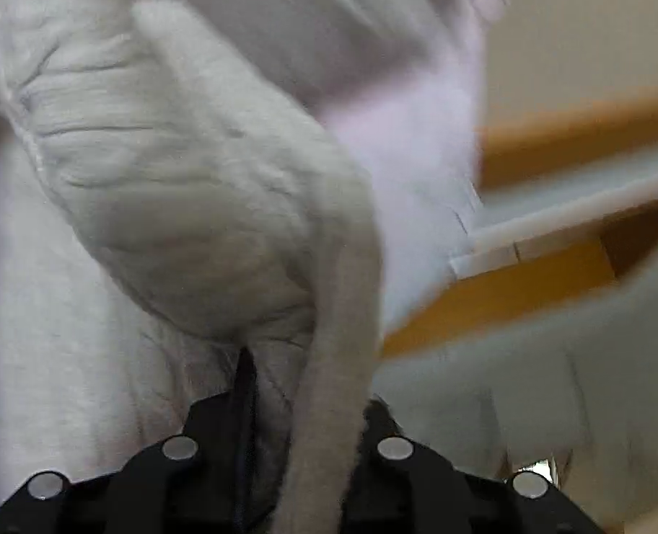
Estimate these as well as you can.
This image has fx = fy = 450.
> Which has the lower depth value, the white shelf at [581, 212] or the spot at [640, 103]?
the spot at [640, 103]
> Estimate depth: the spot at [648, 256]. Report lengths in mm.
1316 mm
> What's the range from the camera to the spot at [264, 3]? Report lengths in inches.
8.8 in
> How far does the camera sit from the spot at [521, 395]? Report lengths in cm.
321.0 cm
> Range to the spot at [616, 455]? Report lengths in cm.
279.8 cm
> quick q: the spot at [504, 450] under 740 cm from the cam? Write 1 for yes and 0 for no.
1
